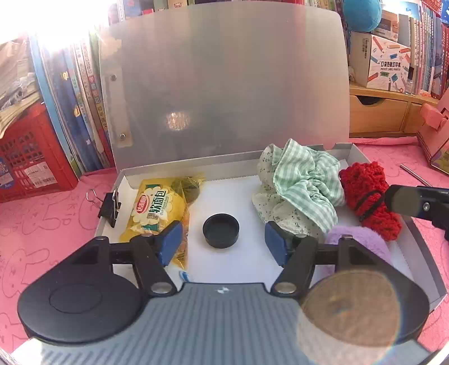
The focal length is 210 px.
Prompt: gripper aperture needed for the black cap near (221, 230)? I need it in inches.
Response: about 1.3 inches

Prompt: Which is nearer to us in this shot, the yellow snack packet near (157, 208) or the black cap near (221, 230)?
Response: the yellow snack packet

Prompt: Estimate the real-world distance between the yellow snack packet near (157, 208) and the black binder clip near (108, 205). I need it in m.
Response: about 0.068 metres

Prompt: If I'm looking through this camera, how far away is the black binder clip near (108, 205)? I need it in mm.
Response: about 187 millimetres

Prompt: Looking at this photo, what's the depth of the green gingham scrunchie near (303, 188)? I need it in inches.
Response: about 6.7 inches

